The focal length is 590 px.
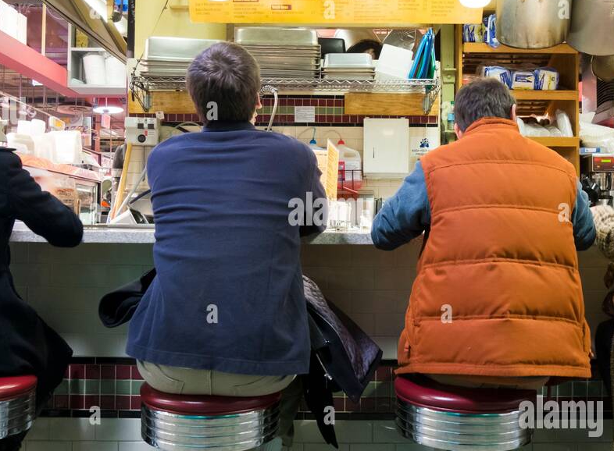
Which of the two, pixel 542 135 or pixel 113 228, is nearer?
pixel 113 228

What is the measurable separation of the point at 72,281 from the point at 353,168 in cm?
221

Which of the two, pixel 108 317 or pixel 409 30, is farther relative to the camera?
pixel 409 30

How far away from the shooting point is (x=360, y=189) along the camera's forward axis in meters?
4.19

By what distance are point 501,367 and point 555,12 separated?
2.69 meters

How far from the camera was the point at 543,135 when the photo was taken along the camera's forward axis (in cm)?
449

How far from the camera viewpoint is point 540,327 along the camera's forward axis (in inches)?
64.6

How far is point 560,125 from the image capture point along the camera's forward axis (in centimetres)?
456

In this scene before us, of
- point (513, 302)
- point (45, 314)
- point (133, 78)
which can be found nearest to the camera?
point (513, 302)

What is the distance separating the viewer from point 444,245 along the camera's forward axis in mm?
1720

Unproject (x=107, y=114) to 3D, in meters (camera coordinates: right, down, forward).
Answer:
(-3.69, -2.05, 11.28)

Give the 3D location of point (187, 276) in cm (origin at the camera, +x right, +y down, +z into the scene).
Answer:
(-32, 14, 164)

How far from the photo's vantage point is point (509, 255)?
5.45 feet

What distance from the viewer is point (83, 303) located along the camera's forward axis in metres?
2.45

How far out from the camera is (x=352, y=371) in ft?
6.00

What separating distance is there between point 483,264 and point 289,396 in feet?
2.78

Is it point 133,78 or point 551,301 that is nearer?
point 551,301

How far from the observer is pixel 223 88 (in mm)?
1787

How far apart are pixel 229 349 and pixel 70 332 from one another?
1155 millimetres

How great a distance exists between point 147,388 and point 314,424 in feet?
3.03

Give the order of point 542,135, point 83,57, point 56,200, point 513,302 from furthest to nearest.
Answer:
point 83,57 → point 542,135 → point 56,200 → point 513,302

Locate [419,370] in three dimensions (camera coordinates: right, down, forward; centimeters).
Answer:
(33, 42, 171)

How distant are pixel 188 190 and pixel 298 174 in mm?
318
